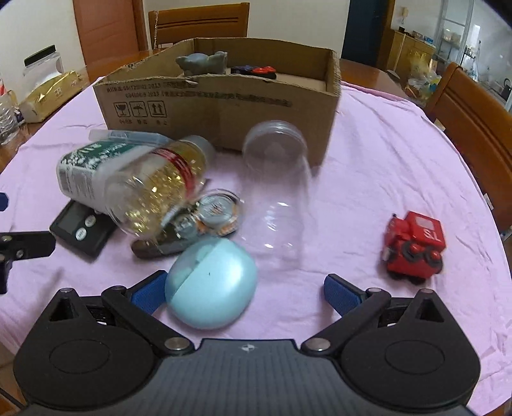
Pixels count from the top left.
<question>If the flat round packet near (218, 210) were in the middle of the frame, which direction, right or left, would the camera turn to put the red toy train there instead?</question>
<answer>Right</answer>
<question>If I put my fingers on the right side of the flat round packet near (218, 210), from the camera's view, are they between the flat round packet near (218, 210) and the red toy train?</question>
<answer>Yes</answer>
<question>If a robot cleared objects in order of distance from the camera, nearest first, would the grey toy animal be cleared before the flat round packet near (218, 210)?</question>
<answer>No</answer>
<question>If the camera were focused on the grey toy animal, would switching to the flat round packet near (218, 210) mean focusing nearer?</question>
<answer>Yes</answer>
